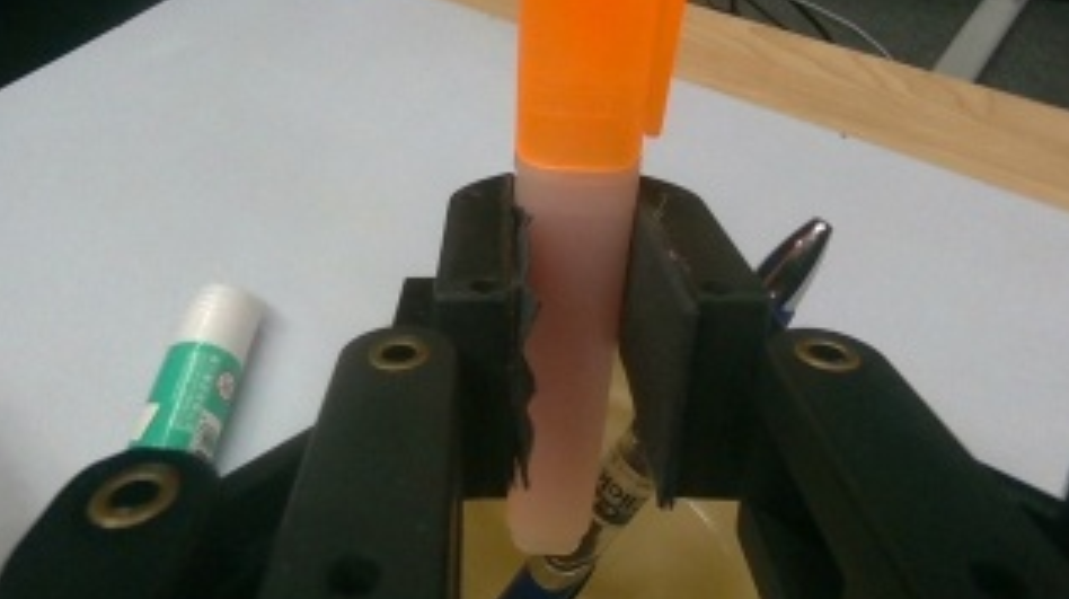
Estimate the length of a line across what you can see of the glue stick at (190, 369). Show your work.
Real span ≈ 2.5 cm
Edges: (165, 360), (238, 388)
Apparent span = √((238 − 165)² + (388 − 360)²) = 78 px
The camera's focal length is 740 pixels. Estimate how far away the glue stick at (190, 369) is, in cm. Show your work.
Depth = focal length × real span / apparent span = 740 × 2.5 / 78 = 23.7 cm
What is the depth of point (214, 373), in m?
0.240
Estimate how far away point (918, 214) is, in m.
0.286
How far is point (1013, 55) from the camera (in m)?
1.354
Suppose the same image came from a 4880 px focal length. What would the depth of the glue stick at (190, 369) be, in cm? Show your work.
Depth = focal length × real span / apparent span = 4880 × 2.5 / 78 = 156.4 cm
